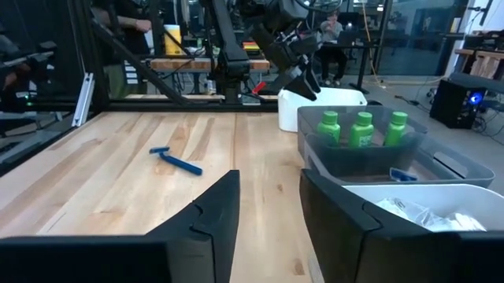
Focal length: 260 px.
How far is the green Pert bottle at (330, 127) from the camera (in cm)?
41.4
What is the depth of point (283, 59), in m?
0.53
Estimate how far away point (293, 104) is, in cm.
57.4
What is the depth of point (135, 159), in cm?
47.2
